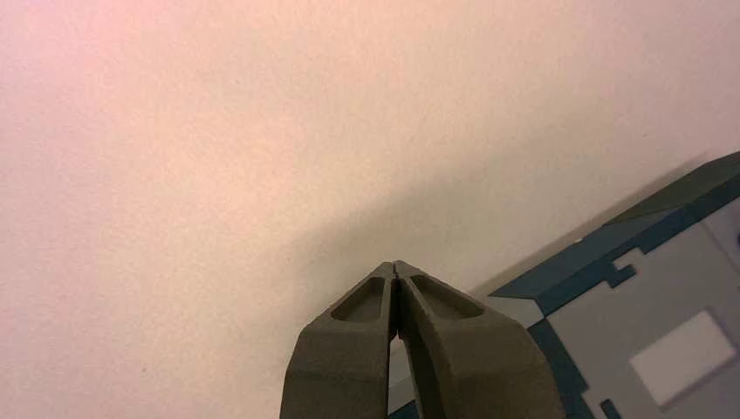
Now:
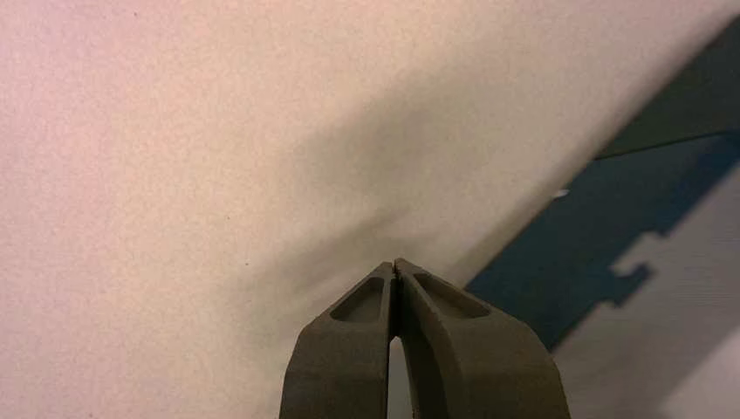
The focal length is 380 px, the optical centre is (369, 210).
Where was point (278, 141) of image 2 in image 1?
[327, 180]
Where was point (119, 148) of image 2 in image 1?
[211, 172]
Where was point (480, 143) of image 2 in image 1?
[468, 195]
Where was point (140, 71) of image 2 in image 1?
[237, 123]
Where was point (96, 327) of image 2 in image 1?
[166, 303]
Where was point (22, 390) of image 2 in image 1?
[97, 348]
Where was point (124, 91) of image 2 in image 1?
[223, 134]
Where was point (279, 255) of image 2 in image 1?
[317, 261]
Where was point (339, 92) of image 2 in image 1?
[373, 152]
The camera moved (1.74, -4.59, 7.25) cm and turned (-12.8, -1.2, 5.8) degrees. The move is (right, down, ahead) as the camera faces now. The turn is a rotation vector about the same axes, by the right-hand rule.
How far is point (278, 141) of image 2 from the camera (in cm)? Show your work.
In image 1: (327, 180)
Lens distortion: small
Without the rotation = (327, 180) rotated by (12.8, 1.2, -5.8) degrees = (326, 96)
Disparity in x = 326 - 278 = 48 px
Pixels from centre = 326 - 369 = -43 px
Depth = (focal length * move right - pixels from centre * move ahead) / disparity = (380 * 1.74 - (-43) * 7.25) / 48 = (661.2 - (-311.75)) / 48 = 972.95 / 48 = 20.3 cm
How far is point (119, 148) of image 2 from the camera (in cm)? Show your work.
In image 1: (211, 172)
Lens distortion: small
Without the rotation = (211, 172) rotated by (12.8, 1.2, -5.8) degrees = (206, 100)
Disparity in x = 206 - 119 = 87 px
Pixels from centre = 206 - 369 = -163 px
Depth = (focal length * move right - pixels from centre * move ahead) / disparity = (380 * 1.74 - (-163) * 7.25) / 87 = (661.2 - (-1181.75)) / 87 = 1842.95 / 87 = 21.2 cm
